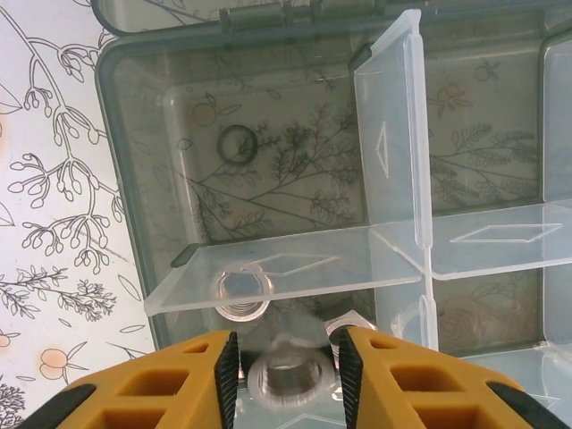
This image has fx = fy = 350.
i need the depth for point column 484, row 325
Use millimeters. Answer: It's roughly 155 mm from the lens.
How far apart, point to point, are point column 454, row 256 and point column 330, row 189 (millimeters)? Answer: Estimated: 56 mm.
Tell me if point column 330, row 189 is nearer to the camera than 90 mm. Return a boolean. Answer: false
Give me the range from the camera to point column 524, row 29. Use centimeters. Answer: It's roughly 13.2 cm from the lens.
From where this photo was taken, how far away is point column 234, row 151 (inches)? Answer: 5.4 in.
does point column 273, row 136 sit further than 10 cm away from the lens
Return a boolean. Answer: true
